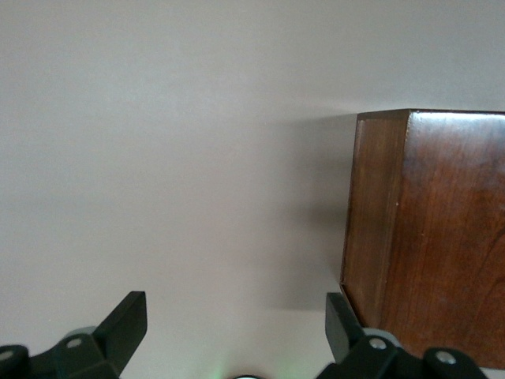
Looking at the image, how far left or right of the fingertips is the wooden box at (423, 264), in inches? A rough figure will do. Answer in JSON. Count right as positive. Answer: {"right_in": 9}
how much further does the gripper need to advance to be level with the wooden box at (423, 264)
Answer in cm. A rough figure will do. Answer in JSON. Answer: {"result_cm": 22}
